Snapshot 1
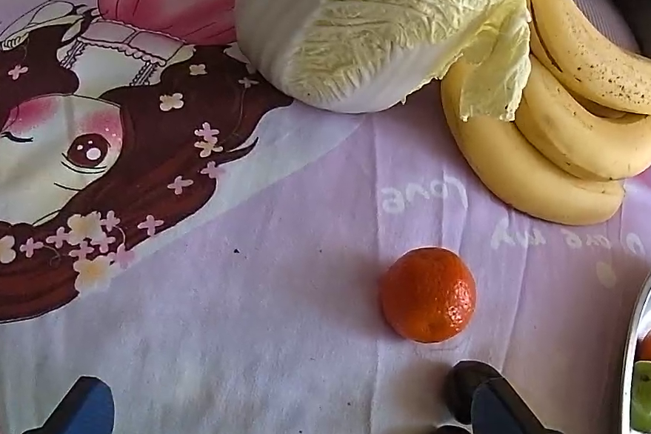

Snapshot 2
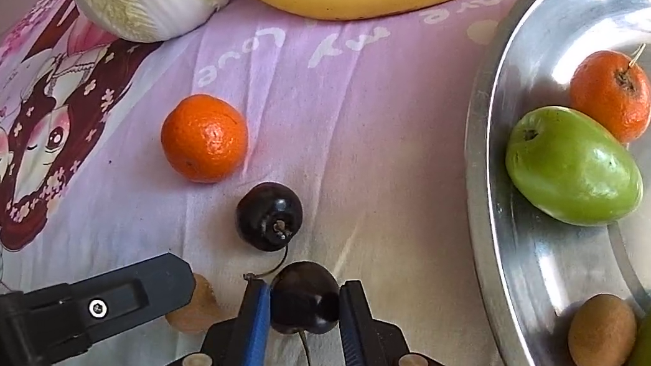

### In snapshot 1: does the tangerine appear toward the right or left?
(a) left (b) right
b

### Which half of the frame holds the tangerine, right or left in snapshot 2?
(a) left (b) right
a

